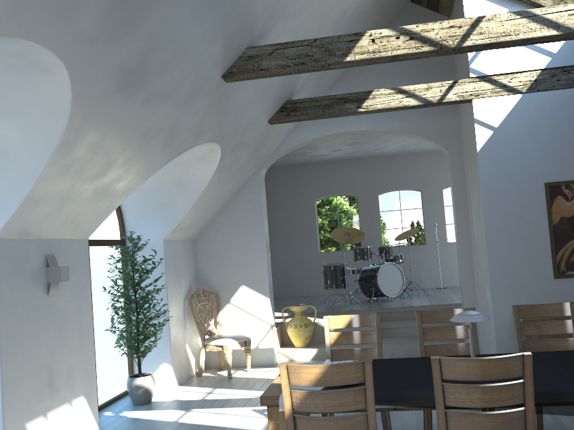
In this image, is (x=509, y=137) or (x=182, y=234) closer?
(x=509, y=137)

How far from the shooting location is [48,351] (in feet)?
15.7

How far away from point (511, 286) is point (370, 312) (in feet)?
10.8

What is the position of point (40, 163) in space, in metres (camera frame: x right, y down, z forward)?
(-1.67, -0.35, 4.09)

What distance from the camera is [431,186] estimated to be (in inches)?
515

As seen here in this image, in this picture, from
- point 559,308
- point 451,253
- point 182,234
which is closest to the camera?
point 559,308

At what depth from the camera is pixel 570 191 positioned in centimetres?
653

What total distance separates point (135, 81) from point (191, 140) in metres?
1.59

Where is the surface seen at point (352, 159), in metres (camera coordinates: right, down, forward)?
(1.44, -1.22, 13.40)

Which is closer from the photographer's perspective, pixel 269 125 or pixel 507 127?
pixel 507 127

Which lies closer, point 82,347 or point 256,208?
point 82,347

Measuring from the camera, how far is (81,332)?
17.4ft

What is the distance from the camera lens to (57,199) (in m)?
4.56

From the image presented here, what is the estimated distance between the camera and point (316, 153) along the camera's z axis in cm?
1216

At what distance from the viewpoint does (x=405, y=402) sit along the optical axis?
3.31m

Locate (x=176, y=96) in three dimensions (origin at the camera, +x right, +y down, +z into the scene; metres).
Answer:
(-0.88, -0.95, 4.84)

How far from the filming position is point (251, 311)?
330 inches

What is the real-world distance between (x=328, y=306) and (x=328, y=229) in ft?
10.4

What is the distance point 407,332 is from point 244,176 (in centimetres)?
337

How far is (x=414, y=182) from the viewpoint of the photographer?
13143mm

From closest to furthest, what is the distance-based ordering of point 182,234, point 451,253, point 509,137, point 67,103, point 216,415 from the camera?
1. point 67,103
2. point 216,415
3. point 509,137
4. point 182,234
5. point 451,253

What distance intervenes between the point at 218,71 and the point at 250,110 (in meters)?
1.35

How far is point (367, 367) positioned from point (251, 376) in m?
4.99
